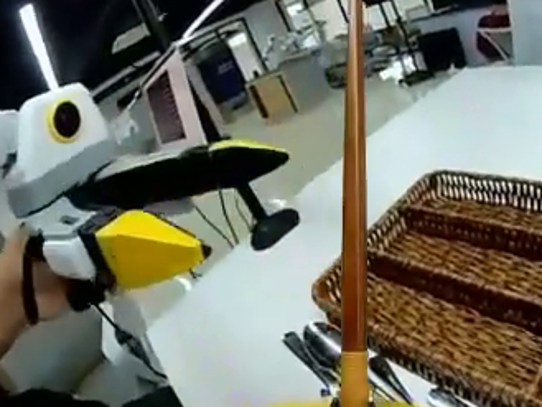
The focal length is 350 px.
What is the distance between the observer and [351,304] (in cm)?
9.7

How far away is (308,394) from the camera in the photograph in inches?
12.29

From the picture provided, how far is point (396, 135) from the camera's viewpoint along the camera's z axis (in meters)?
0.749

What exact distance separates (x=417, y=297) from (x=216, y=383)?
0.872ft

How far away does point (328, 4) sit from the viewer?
17.584ft

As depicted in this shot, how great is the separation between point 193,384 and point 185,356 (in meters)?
0.066

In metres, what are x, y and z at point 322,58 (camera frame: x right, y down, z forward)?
(0.727, -2.378, 5.313)

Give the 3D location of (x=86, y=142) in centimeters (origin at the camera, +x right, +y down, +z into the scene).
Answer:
(-12.5, -4.4, 20.9)

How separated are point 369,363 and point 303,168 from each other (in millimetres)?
3048

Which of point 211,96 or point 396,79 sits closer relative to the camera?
point 396,79

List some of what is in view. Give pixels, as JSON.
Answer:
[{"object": "chopstick", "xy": [353, 180]}]

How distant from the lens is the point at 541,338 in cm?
21.5

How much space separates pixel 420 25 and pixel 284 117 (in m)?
2.577

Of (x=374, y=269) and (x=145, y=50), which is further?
(x=145, y=50)

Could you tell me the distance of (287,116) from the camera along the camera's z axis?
5.428 m

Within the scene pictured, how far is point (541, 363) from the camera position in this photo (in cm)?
19.7

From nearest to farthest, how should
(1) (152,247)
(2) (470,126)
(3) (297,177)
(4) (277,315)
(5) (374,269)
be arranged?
(1) (152,247), (5) (374,269), (4) (277,315), (2) (470,126), (3) (297,177)

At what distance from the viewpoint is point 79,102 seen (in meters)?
0.201
